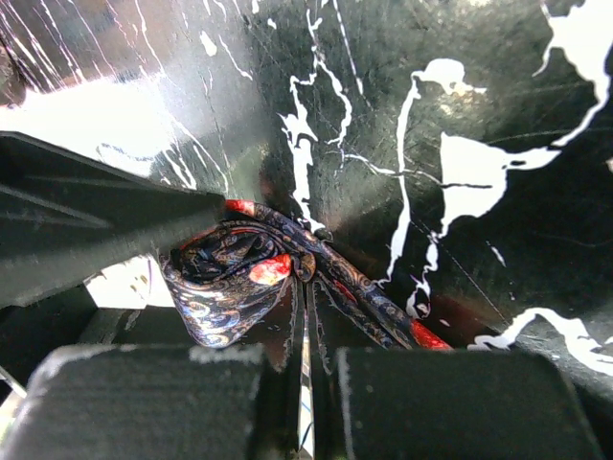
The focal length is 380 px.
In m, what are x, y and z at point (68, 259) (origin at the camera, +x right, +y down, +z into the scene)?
(-0.068, 0.007, 0.105)

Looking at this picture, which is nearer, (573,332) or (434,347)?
(573,332)

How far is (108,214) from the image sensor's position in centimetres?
11.7

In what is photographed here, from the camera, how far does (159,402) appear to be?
0.031 meters

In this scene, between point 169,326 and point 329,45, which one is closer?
point 329,45

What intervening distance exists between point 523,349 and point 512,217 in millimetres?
40

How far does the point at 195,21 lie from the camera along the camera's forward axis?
10.2 cm

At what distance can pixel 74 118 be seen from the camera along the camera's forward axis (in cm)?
32.6

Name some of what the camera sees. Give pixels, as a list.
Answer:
- tie (230, 278)

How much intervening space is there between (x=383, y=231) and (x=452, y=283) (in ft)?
0.071

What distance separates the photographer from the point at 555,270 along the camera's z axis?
0.227ft

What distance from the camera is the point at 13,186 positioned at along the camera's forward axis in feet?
0.387

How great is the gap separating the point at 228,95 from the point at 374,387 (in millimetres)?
101

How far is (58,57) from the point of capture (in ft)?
0.765

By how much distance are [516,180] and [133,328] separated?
180 millimetres

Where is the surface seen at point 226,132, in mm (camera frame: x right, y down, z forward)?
(-29, -35, 131)

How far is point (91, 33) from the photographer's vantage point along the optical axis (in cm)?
16.5

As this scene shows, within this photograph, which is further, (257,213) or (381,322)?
(257,213)
